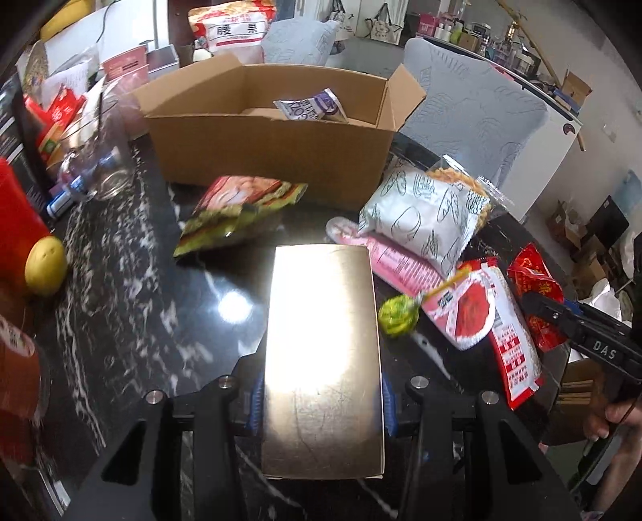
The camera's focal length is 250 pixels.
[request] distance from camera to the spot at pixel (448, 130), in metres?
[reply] 0.51 metres
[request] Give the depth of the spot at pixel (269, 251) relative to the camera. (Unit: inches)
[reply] 7 inches
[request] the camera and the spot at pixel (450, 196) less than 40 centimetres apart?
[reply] Yes
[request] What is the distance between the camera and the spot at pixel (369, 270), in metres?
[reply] 0.10 metres
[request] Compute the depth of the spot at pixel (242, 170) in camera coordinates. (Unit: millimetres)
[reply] 199 millimetres
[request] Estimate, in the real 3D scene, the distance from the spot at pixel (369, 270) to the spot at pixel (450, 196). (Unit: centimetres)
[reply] 12 centimetres
